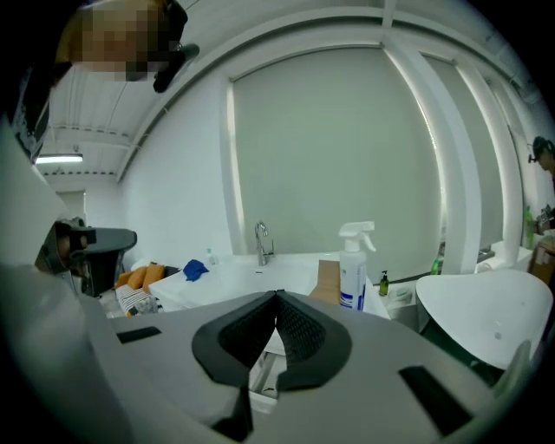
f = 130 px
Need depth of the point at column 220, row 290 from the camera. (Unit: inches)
Approximately 22.4 inches
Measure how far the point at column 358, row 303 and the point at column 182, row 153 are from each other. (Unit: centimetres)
Approximately 159.8 centimetres
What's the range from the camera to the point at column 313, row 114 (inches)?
Approximately 30.0 inches
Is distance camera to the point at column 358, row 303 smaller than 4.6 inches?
No
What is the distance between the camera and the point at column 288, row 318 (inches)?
Approximately 3.3 inches
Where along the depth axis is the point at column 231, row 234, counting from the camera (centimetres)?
Approximately 90.6 centimetres
